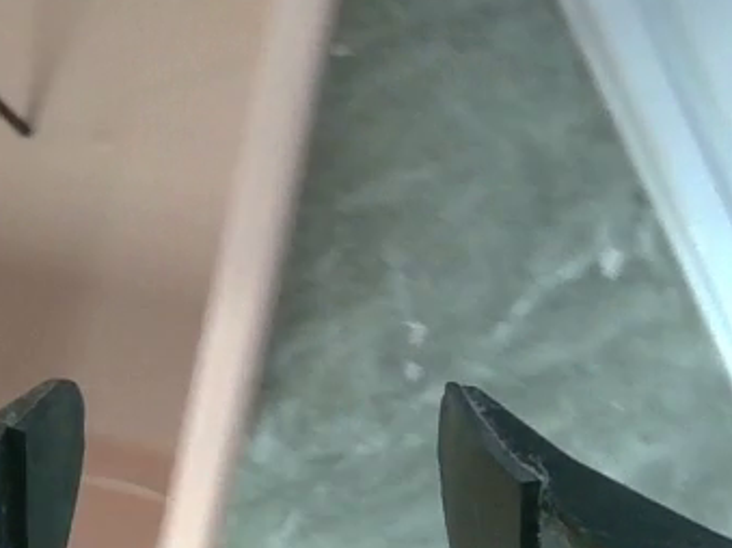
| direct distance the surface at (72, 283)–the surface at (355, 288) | 12 cm |
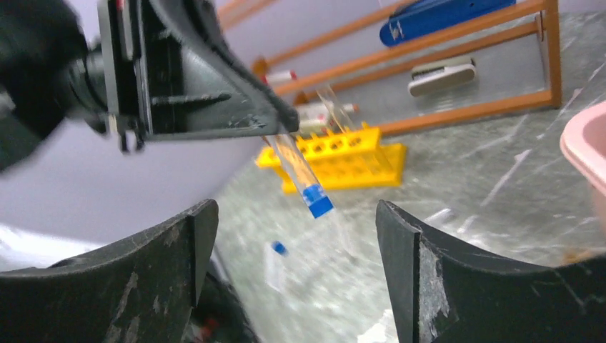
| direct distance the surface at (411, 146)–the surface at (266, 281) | 32 cm |
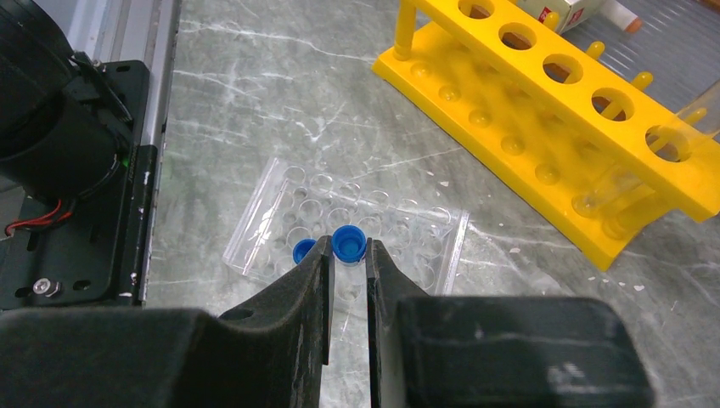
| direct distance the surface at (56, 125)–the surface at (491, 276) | 28 cm |
